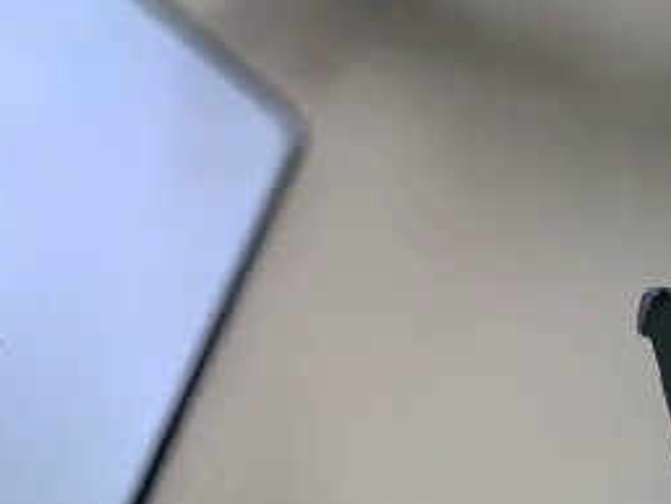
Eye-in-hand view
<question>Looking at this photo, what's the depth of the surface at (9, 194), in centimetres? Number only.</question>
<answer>24.3</answer>
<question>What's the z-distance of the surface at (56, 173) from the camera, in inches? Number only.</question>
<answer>10.0</answer>
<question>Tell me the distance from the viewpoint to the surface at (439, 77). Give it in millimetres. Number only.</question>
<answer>360</answer>
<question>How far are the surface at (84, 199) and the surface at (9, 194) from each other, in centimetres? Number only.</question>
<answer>2.1</answer>
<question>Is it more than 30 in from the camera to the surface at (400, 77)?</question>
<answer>No.</answer>
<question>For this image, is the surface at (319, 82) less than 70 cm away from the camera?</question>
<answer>Yes.</answer>
